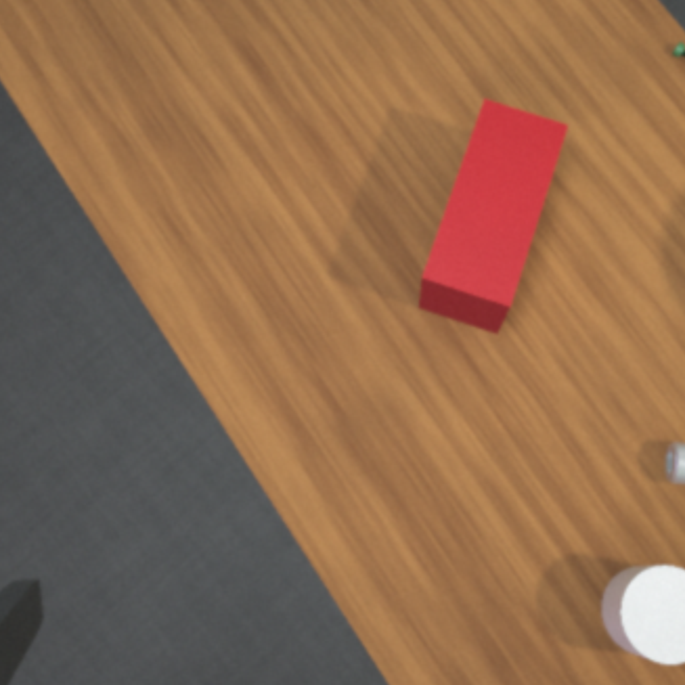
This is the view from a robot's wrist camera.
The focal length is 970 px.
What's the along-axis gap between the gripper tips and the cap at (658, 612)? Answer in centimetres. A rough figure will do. 17 cm
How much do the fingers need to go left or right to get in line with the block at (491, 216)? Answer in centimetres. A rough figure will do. right 3 cm
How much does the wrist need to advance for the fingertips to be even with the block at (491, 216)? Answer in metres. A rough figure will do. 0.23 m
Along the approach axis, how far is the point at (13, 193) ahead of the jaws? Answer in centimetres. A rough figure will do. 27 cm
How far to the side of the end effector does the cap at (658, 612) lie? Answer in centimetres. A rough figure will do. right 8 cm
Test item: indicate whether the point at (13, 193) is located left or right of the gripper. left
